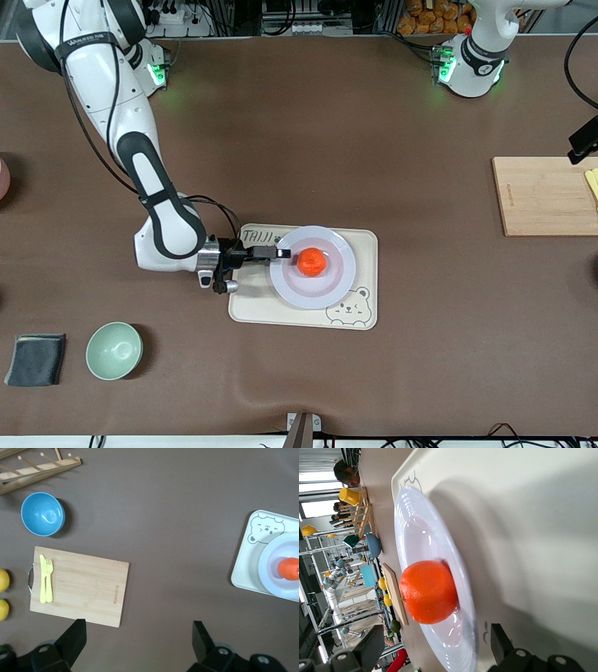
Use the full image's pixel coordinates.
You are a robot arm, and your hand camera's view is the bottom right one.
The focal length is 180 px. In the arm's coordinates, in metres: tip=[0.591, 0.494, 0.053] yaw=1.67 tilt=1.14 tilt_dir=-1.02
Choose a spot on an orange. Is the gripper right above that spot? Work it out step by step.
Orange: at (427, 590)
Going straight down, the gripper lands at: (464, 615)
Gap right in the image ≈ -0.034 m
Gap up in the image ≈ 0.015 m
Image right, in the arm's axes = (cos(yaw), sin(yaw)) = (cos(1.67), sin(1.67)) = (-0.099, 0.995)
Image up, in the arm's axes = (-sin(yaw), cos(yaw)) = (-0.995, -0.099)
Move = gap right × image right + gap up × image up = -0.034 × (-0.099, 0.995) + 0.015 × (-0.995, -0.099) = (-0.012, -0.035) m
Goal = tip + move = (0.591, 0.494) + (-0.012, -0.035) = (0.579, 0.459) m
Length of the move = √((-0.012)² + (-0.035)²) = 0.037 m
Lined up (within 0.02 m)? 0.037 ≥ 0.02, so no
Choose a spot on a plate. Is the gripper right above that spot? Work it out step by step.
Plate: at (420, 527)
Going straight down, the gripper lands at: (464, 615)
Gap right in the image ≈ -0.118 m
Gap up in the image ≈ 0.052 m
Image right, in the arm's axes = (cos(yaw), sin(yaw)) = (cos(1.67), sin(1.67)) = (-0.099, 0.995)
Image up, in the arm's axes = (-sin(yaw), cos(yaw)) = (-0.995, -0.099)
Move = gap right × image right + gap up × image up = -0.118 × (-0.099, 0.995) + 0.052 × (-0.995, -0.099) = (-0.040, -0.123) m
Goal = tip + move = (0.591, 0.494) + (-0.040, -0.123) = (0.551, 0.371) m
Length of the move = √((-0.040)² + (-0.123)²) = 0.129 m
Lined up (within 0.02 m)? 0.129 ≥ 0.02, so no
